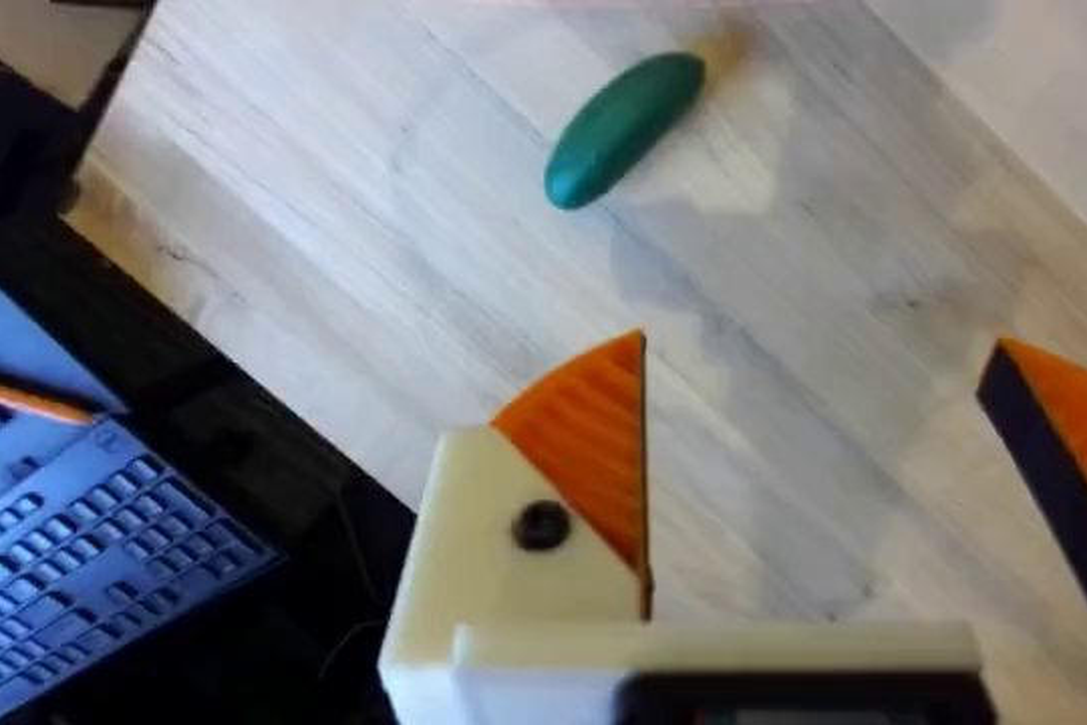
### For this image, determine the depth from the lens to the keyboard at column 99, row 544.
47.3cm

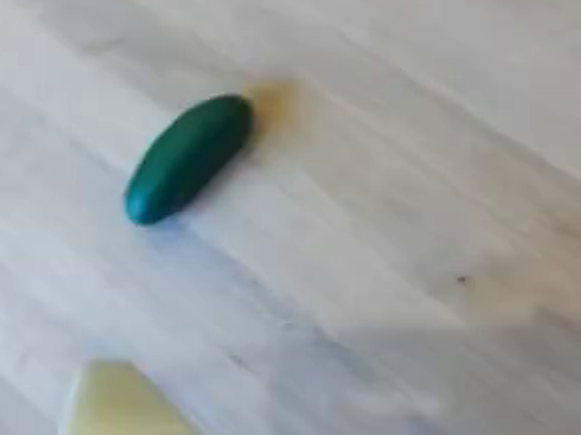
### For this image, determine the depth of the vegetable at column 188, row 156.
40.4cm

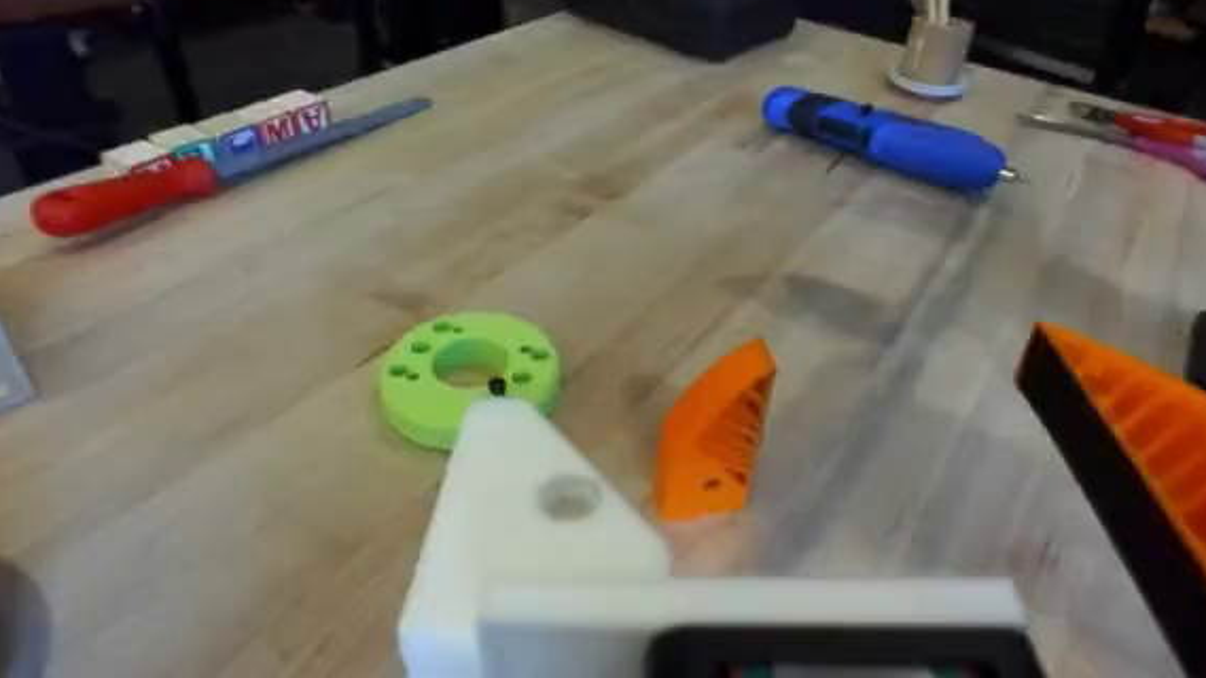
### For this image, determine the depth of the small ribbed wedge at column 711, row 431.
31.6cm

